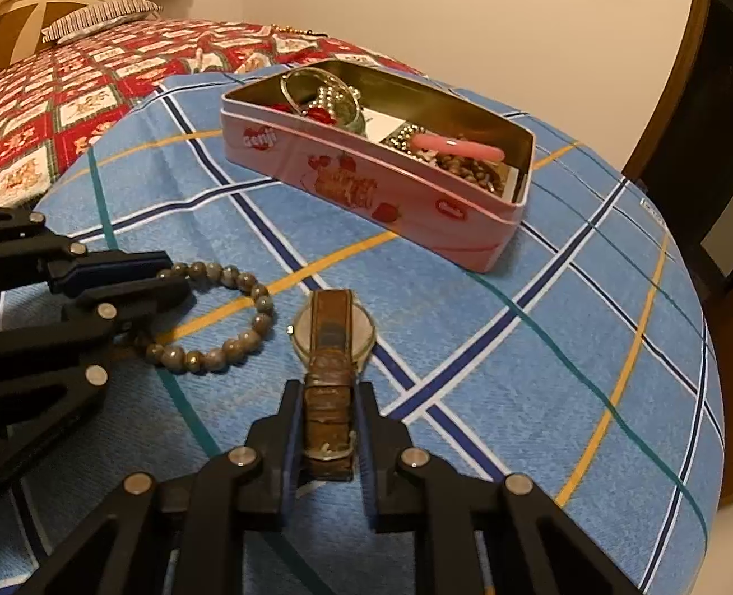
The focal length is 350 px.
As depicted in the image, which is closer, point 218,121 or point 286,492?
point 286,492

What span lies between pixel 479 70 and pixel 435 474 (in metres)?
1.488

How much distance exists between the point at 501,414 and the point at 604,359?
0.087 meters

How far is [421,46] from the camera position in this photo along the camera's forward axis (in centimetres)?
119.5

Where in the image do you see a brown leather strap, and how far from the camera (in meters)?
(328, 349), 0.124 meters

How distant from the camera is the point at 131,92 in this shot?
11.09 inches

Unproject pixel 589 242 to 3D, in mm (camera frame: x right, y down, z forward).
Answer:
(181, -44, 231)

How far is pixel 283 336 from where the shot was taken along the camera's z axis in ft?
0.455

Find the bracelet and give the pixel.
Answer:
(246,335)

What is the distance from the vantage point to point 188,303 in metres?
0.138

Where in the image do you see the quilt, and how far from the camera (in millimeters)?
(261, 59), 362 millimeters

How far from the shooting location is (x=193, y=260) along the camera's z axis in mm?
151

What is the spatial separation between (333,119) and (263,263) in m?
0.145

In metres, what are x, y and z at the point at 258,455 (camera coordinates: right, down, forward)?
(-0.025, 0.038, 0.074)

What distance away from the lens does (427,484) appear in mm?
68

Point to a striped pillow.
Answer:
[101,15]

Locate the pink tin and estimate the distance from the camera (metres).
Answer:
[370,186], 0.179 metres

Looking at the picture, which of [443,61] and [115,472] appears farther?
[443,61]

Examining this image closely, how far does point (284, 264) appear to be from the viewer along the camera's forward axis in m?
0.162

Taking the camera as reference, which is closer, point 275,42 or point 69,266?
point 69,266

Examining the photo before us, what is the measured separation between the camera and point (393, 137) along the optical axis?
26.6cm

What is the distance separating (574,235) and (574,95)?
3.802 ft
